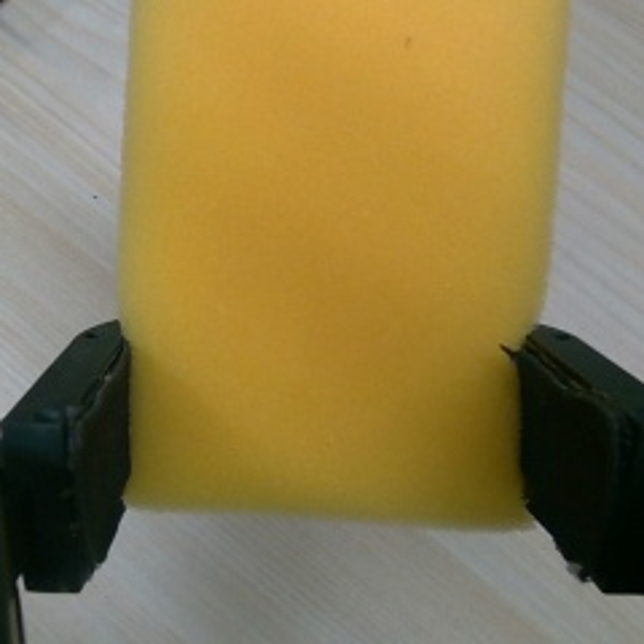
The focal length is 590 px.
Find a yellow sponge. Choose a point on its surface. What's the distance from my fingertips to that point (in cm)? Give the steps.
Where the fingertips would meet: at (316, 355), depth ≈ 11.2 cm
Yellow sponge: at (344, 122), depth ≈ 9.0 cm
Forward = object depth − fingertip depth = 9.0 − 11.2 = -2.2 cm
Right of the fingertips ≈ 0.3 cm
Down from the fingertips ≈ -3.7 cm
Distance = √(forward² + right² + down²) = √((-2.2)² + 0.3² + (-3.7)²) = 4.3 cm
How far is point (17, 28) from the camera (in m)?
0.237
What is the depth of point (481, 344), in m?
0.091
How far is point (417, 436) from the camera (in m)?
0.093
